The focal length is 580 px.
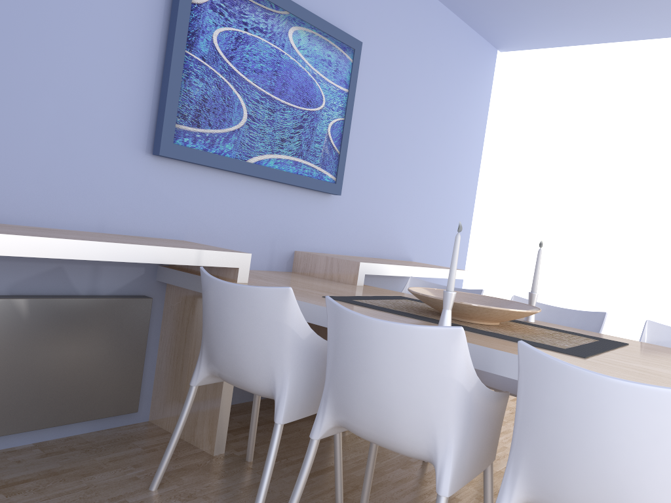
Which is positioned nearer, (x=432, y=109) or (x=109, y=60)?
(x=109, y=60)

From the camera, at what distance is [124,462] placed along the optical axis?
7.22 feet

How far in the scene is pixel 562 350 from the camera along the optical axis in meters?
1.73

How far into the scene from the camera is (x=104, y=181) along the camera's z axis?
2.34 meters

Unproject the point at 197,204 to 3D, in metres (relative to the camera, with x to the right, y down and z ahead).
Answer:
(-0.64, -0.22, 2.71)

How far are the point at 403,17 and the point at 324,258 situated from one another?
1778mm

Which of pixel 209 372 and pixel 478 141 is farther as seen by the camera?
pixel 478 141

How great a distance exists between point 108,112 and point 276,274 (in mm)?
1137

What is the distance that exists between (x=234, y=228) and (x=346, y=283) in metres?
0.64

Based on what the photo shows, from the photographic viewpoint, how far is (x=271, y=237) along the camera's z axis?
3.12 meters

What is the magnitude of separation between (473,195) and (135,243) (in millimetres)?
3477

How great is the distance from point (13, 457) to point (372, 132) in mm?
2602

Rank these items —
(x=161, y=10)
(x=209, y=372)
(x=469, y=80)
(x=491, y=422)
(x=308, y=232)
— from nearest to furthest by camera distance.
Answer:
(x=491, y=422), (x=209, y=372), (x=161, y=10), (x=308, y=232), (x=469, y=80)

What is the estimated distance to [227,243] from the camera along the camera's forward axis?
9.48ft

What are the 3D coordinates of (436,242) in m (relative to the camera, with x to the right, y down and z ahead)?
(0.79, -0.07, 4.54)

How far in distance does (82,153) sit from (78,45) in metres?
0.40

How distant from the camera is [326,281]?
117 inches

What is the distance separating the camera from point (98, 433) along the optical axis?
244 cm

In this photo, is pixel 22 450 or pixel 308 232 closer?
pixel 22 450

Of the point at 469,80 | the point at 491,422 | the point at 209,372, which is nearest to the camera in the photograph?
the point at 491,422

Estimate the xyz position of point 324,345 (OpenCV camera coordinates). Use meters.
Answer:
(-0.04, 0.31, 1.92)

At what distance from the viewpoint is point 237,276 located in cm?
235

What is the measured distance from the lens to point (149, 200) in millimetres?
2511
